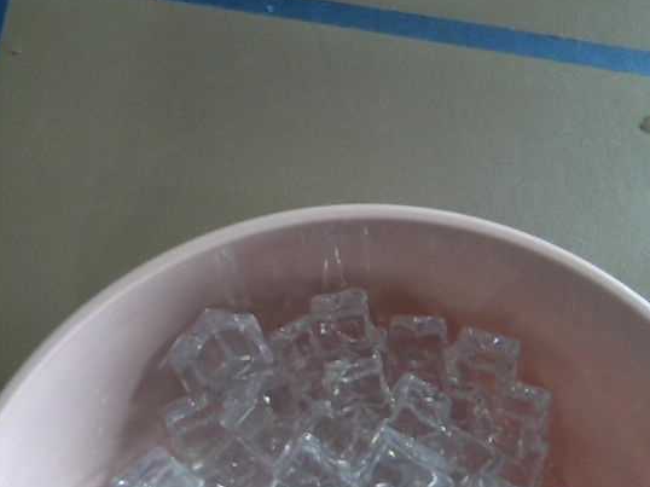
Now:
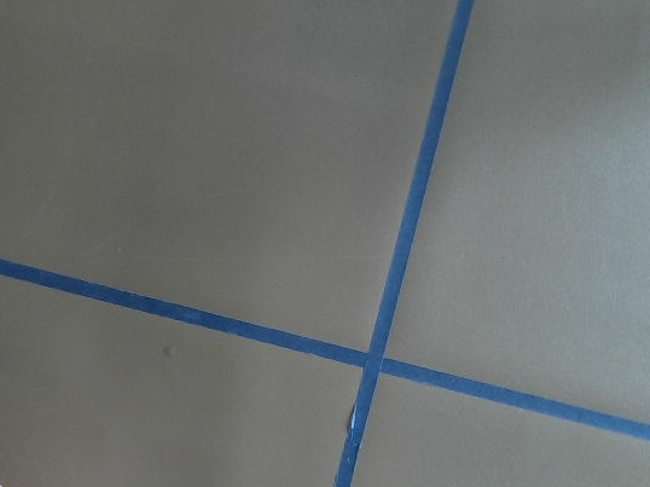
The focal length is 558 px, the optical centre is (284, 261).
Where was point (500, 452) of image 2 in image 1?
out of view
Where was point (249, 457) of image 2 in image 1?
out of view
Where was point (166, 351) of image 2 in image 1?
[644, 122]
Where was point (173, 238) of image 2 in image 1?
out of view
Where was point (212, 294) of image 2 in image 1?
out of view
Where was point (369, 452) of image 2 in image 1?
out of view
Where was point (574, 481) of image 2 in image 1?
out of view
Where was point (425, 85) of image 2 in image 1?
out of view
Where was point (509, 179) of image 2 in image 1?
out of view
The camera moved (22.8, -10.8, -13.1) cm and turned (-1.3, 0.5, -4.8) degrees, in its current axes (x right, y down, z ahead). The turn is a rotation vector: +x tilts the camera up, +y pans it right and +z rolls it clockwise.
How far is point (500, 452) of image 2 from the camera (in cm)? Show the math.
Match in image 1: out of view, so can't triangulate
Estimated depth ≈ 36.2 cm
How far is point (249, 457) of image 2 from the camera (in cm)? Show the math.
Match in image 1: out of view, so can't triangulate
Estimated depth ≈ 36.0 cm
